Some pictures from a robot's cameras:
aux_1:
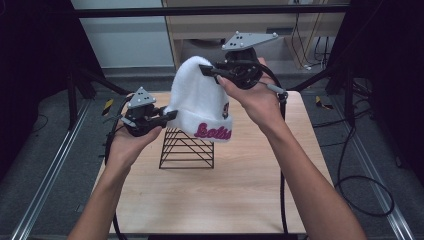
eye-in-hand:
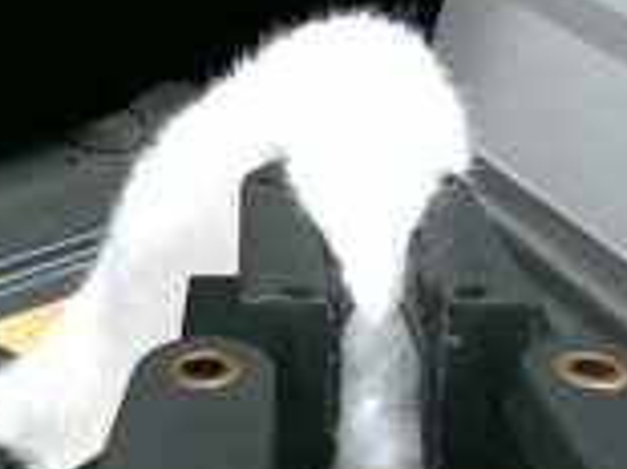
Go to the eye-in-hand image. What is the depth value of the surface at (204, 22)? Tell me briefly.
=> It's roughly 1.79 m from the lens.
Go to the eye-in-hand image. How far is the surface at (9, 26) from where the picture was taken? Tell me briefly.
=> Estimated at 1.52 m.
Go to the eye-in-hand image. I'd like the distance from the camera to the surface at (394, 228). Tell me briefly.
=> It's about 0.10 m away.
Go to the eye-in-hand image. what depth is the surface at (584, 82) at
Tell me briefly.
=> 1.59 m, roughly.
